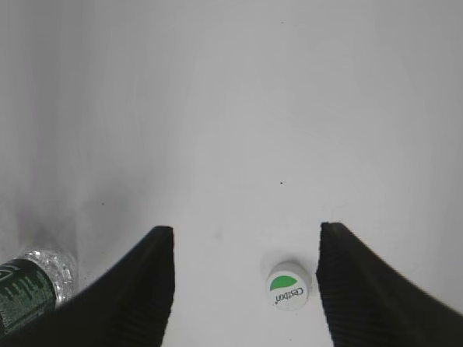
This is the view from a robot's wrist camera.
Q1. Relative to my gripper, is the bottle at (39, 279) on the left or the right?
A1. left

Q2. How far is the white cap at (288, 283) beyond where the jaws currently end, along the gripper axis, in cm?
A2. 10.5 centimeters

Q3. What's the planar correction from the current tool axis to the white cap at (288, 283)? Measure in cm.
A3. right by 3.0 centimeters, down by 10.3 centimeters

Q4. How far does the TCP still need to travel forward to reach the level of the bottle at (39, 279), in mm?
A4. 146 millimeters

